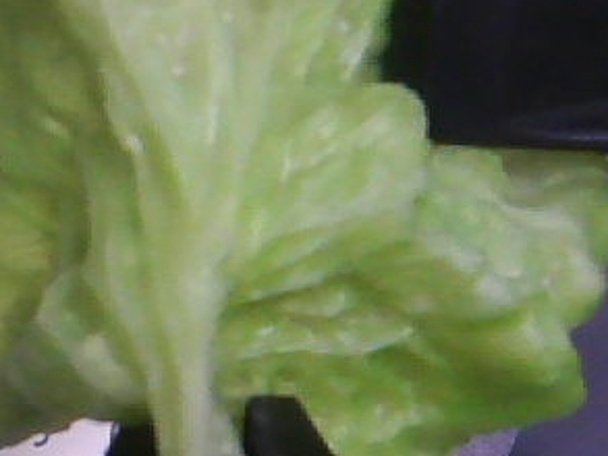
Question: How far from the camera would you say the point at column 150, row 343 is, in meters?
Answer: 0.095 m.

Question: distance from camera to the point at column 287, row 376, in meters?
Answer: 0.118 m.

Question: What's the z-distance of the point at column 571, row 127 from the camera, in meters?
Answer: 0.144 m.

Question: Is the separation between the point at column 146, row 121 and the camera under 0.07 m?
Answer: No.

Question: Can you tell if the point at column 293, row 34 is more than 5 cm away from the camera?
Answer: Yes.

